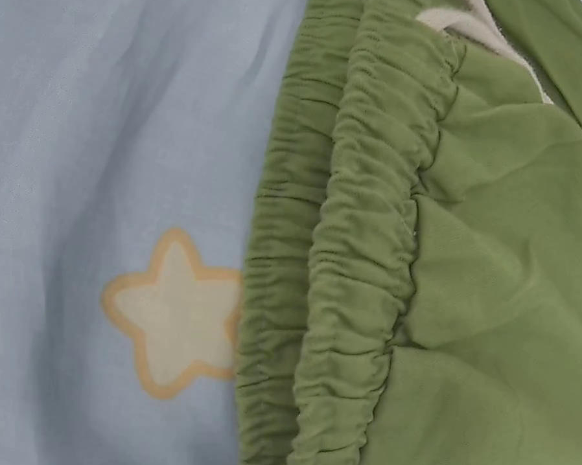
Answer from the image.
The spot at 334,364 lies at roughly 7.4 centimetres from the camera.
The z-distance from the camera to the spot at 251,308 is 8.0 centimetres.
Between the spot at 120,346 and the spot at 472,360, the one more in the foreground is the spot at 120,346.
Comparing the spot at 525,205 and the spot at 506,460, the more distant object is the spot at 525,205.
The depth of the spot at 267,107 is 9.6 centimetres.
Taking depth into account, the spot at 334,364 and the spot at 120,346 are 5.0 centimetres apart.
